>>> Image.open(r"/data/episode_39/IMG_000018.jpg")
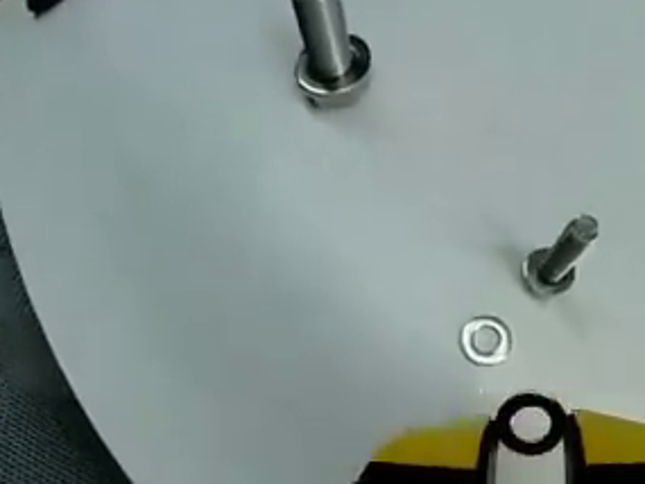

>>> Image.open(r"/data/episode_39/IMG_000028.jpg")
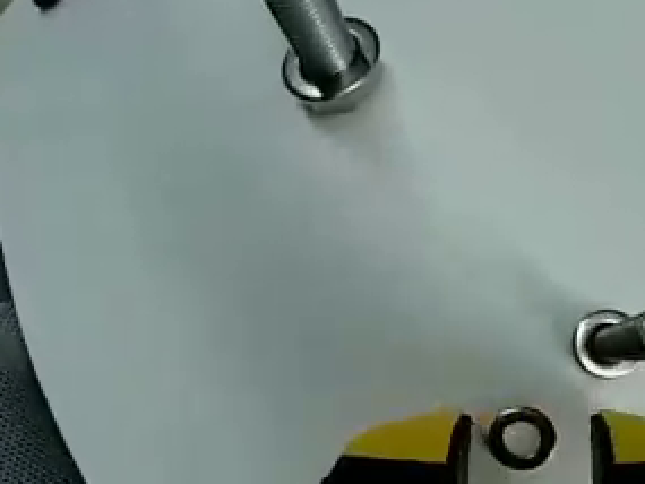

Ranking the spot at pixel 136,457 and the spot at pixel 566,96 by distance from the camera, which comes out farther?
the spot at pixel 136,457
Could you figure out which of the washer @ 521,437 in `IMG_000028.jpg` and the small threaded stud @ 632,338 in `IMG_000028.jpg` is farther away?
the washer
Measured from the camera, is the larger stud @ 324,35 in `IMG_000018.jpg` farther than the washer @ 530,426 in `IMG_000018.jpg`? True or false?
true
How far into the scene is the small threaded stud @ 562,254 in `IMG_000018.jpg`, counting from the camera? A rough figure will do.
0.14 metres
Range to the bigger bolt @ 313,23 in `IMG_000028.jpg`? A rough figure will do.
0.13 metres
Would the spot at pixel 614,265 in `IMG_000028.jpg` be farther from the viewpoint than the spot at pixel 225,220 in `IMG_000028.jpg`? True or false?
false
